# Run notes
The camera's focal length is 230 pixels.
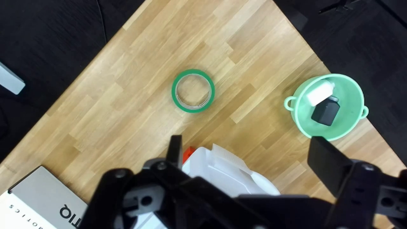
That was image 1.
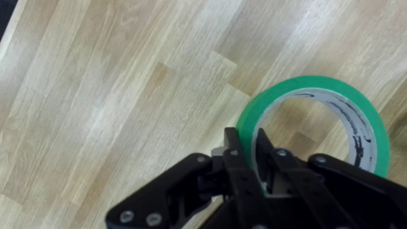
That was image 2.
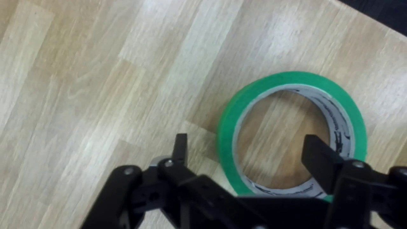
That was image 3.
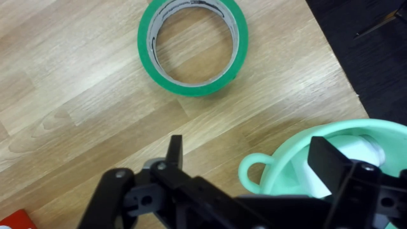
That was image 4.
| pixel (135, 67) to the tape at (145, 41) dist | 0.036 metres |
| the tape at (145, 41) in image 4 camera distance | 0.210 metres |
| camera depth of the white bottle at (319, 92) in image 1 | 0.531 metres |
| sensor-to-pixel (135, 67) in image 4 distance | 0.237 metres |
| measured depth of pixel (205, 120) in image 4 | 0.237 metres |
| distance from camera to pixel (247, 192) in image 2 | 0.089 metres |
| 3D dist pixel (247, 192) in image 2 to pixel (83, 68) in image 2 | 0.206 metres |
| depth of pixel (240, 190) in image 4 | 0.241 metres |
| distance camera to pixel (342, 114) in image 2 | 0.176 metres |
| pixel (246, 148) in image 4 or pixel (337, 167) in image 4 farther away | pixel (246, 148) in image 4 |
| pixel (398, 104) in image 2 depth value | 0.218 metres |
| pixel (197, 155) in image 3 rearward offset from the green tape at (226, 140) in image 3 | 0.024 metres |
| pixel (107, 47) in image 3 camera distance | 0.175 metres |
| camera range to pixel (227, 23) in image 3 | 0.177 metres |
